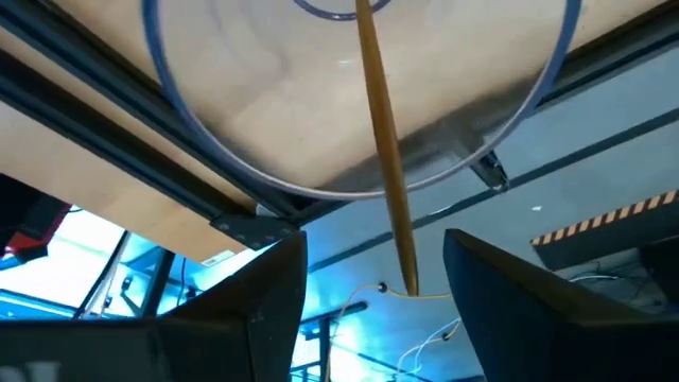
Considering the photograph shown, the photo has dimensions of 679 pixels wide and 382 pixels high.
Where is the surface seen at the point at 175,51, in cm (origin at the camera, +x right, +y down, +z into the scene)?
(-10.4, -8.8, 21.9)

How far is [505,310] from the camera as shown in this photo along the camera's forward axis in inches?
2.83

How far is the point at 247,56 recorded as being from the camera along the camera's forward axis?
0.729ft

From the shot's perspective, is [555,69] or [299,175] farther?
[299,175]

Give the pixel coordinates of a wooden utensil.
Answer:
(384, 159)

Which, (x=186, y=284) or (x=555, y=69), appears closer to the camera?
(x=555, y=69)

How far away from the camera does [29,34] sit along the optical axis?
0.193 meters

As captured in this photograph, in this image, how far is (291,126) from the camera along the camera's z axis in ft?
0.868

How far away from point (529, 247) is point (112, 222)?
2177 millimetres

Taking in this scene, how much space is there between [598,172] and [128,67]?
1.875 metres

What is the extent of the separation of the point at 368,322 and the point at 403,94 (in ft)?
9.055

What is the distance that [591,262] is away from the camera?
2.170 meters

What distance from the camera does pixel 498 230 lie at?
6.157ft

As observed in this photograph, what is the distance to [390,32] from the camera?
0.694ft

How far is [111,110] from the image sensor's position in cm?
24.1

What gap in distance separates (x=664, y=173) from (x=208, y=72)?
6.811 feet

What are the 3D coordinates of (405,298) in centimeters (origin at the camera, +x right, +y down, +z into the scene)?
(49.0, 78.7, 246.5)
